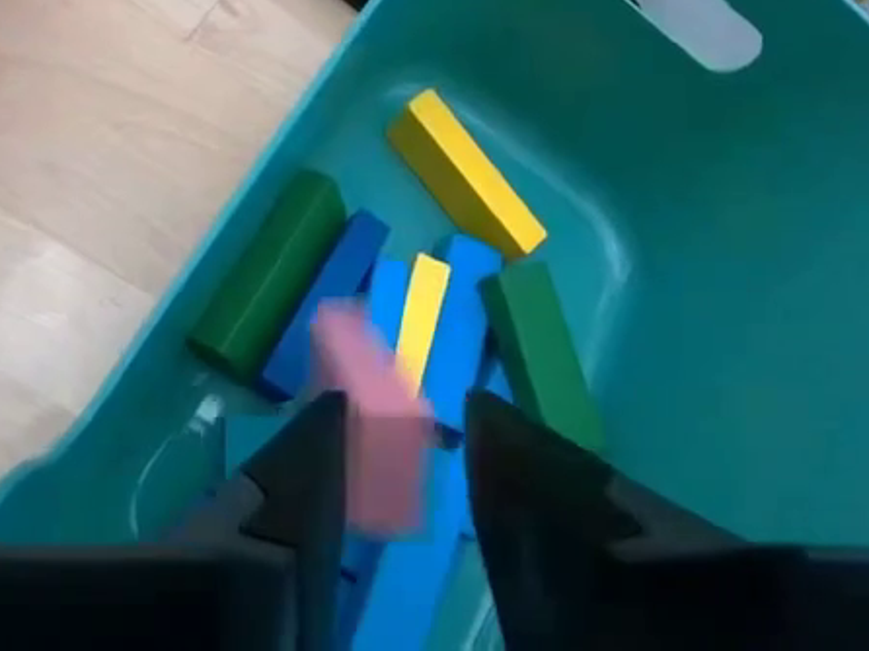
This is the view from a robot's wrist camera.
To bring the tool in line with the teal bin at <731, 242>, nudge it right.
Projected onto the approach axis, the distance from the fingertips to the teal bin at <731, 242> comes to 0.15 m.
